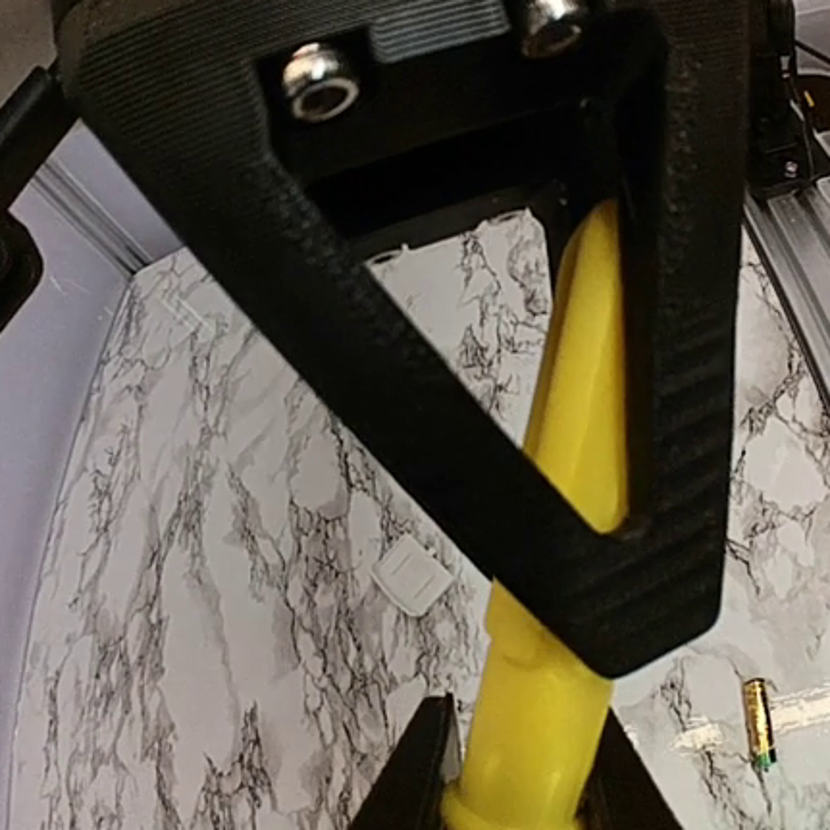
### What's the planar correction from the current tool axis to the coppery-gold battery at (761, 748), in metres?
right: 0.117 metres and down: 0.173 metres

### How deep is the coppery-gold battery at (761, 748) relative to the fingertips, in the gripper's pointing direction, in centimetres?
about 10.2 centimetres

